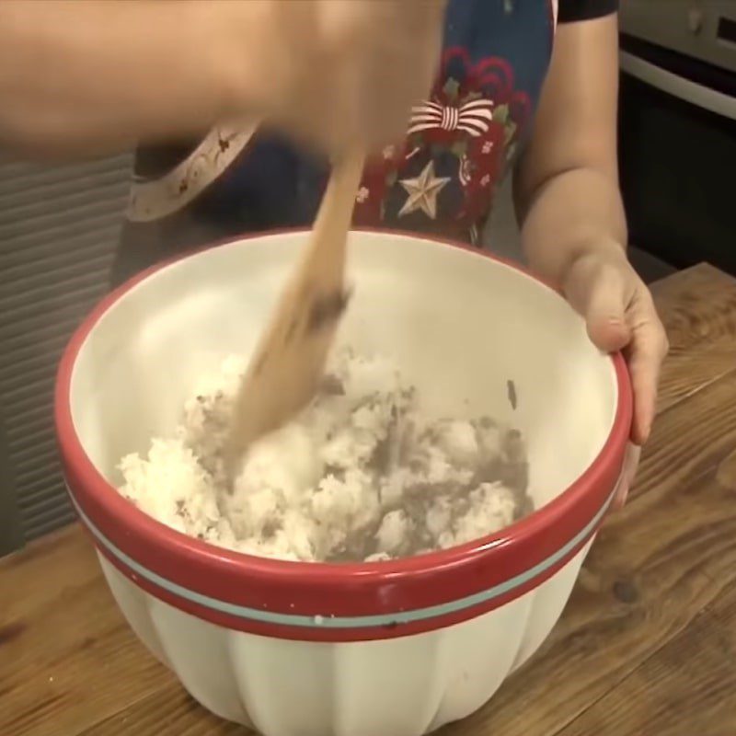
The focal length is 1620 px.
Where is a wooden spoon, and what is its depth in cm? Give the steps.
Location: (299, 321)
Endpoints: (230, 476), (362, 155)
Apparent size = √((362 − 230)² + (476 − 155)²) = 347 px
Real size ≈ 19.0 cm
Depth = focal length × real size ÷ apparent size = 1620 × 19.0 ÷ 347 = 88.7 cm
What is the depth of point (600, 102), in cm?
120.3
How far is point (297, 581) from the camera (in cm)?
74.4
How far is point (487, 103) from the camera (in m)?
1.13
